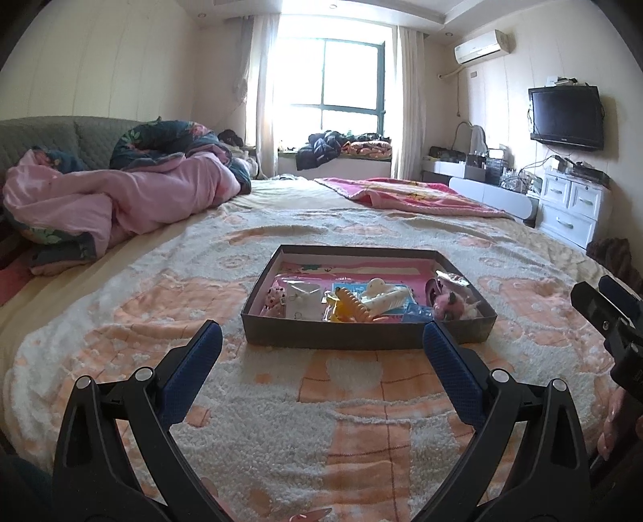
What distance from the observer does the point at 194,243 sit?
1.760 ft

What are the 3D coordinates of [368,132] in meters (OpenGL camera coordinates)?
(0.648, 1.676, -3.018)

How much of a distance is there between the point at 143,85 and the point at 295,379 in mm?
2425

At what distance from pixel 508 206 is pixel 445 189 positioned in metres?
0.618

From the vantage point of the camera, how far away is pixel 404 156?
105.14 inches

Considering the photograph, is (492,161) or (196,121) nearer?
(492,161)

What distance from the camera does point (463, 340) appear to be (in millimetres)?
244

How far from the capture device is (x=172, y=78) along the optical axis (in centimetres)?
171.2

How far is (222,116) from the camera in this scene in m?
2.382

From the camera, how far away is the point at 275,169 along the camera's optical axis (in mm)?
2630

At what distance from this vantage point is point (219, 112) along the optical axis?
236.2 cm

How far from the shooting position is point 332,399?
187 millimetres

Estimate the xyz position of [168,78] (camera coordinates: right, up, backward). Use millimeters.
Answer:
(-1532, 1786, -1646)

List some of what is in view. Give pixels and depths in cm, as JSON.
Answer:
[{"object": "pink fluffy ornament", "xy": [448, 301], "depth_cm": 24.6}, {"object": "bedspread", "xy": [281, 422], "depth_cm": 16.2}, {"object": "shallow dark cardboard box", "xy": [362, 335], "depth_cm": 24.2}, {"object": "pink quilt", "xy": [121, 201], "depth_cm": 52.0}]

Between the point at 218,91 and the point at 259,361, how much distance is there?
3.116 m

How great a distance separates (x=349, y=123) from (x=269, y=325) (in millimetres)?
3484

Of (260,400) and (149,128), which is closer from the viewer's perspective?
(260,400)

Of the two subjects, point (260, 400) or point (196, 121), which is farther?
point (196, 121)
